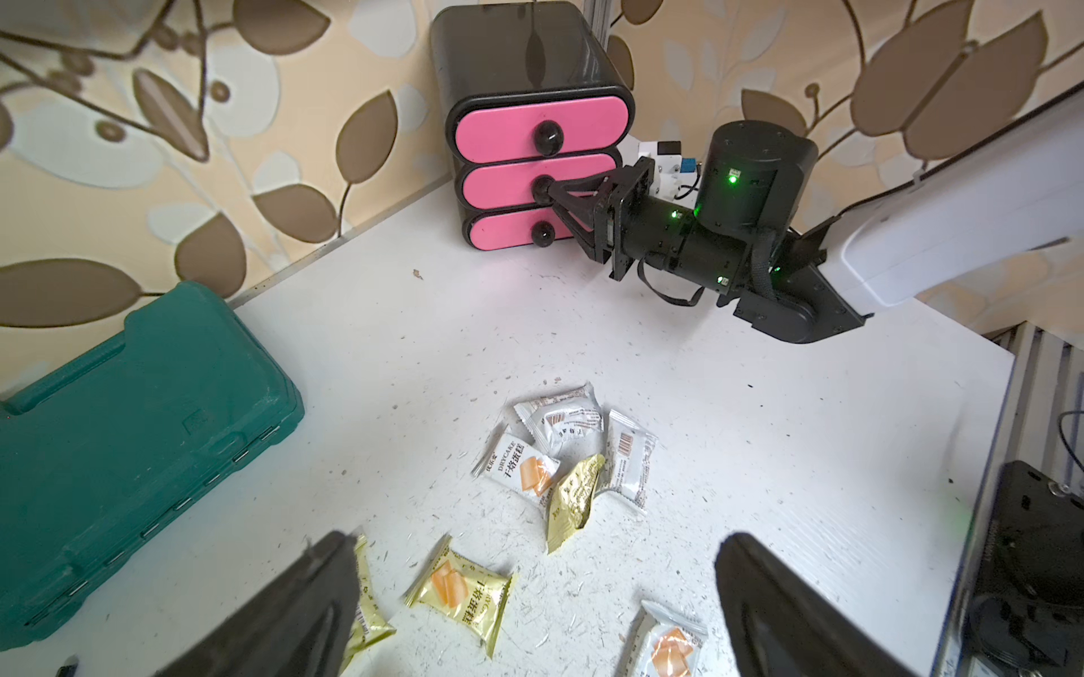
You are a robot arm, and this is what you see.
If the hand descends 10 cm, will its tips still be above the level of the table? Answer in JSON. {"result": true}
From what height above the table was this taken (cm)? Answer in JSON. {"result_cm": 37.1}
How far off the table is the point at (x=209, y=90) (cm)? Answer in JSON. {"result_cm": 17.8}
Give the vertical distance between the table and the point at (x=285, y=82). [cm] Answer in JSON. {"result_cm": 16.4}
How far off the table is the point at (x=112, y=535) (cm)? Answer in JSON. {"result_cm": 4.4}
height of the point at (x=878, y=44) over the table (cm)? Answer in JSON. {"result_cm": 18.9}
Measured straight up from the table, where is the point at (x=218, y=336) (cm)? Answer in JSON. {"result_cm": 5.5}
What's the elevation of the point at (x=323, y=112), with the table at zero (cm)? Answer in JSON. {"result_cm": 12.7}
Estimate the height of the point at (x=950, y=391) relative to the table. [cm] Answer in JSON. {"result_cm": 0.0}
